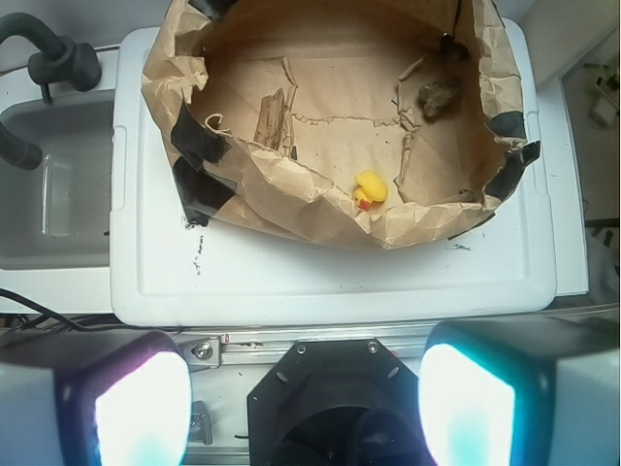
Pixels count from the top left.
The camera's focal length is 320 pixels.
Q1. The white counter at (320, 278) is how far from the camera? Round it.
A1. Looks like 29 cm.

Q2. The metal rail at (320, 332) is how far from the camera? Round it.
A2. Looks like 29 cm.

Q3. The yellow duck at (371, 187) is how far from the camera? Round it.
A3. Looks like 29 cm.

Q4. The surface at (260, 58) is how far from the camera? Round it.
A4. Looks like 31 cm.

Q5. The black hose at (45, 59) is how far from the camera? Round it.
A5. Looks like 27 cm.

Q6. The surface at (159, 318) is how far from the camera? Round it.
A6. Looks like 29 cm.

